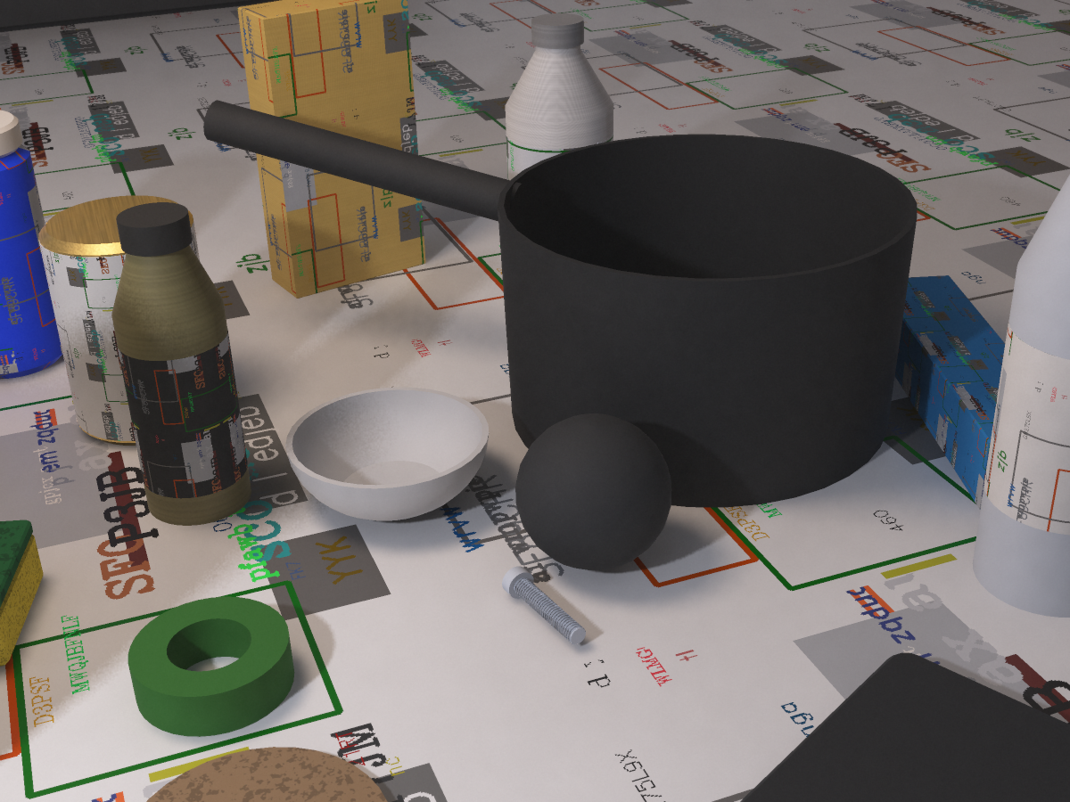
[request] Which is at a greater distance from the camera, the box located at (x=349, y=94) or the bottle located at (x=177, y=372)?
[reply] box
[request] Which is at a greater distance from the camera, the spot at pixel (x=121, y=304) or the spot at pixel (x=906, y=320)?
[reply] spot at pixel (x=906, y=320)
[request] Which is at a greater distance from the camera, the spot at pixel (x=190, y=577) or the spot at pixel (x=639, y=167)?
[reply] spot at pixel (x=639, y=167)
